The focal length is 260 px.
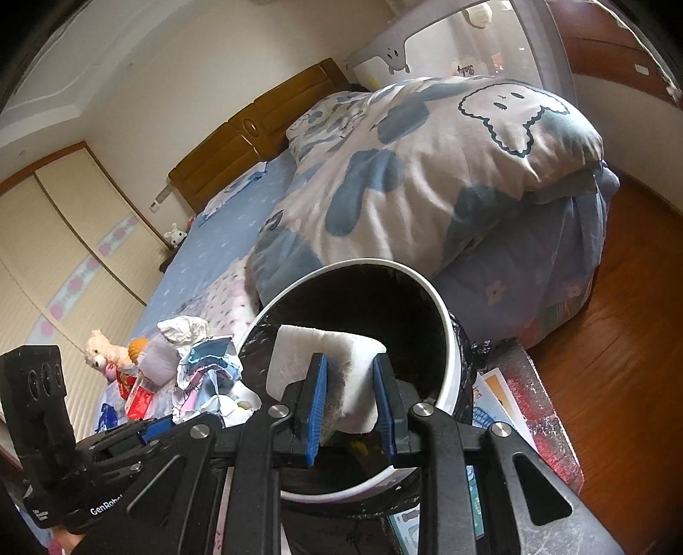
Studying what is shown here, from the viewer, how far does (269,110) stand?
5.663ft

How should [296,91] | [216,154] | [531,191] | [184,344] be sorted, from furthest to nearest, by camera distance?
[216,154]
[296,91]
[184,344]
[531,191]

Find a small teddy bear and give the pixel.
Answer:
[100,352]

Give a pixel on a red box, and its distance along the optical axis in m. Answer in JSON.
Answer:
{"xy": [139, 399], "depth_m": 0.315}

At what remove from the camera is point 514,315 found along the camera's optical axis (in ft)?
1.360

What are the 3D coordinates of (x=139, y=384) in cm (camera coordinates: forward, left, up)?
(32.8, 35.9, -15.6)

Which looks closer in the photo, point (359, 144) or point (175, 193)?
point (359, 144)

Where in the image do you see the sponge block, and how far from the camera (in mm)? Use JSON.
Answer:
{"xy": [333, 363], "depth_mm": 122}

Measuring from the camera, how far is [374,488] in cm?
11.1

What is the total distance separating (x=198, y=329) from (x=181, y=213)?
248.4 centimetres

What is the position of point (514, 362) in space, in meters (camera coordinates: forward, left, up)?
(0.444, -0.338, -0.140)

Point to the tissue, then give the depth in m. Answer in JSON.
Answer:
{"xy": [184, 331], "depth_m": 0.308}

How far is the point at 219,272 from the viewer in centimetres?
77.6

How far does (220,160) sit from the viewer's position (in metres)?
1.903

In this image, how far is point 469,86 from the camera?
300 millimetres

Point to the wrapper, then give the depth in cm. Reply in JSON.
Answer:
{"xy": [209, 376], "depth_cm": 15.6}

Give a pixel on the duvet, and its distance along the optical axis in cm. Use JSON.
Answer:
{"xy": [427, 170], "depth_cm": 26.2}

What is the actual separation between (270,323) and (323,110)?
1864 millimetres

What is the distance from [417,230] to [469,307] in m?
0.196

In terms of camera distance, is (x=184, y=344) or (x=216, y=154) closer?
(x=184, y=344)

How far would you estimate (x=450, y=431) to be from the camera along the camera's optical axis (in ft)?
0.218

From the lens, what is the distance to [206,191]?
2.032 metres

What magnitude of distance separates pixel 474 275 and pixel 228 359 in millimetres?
353
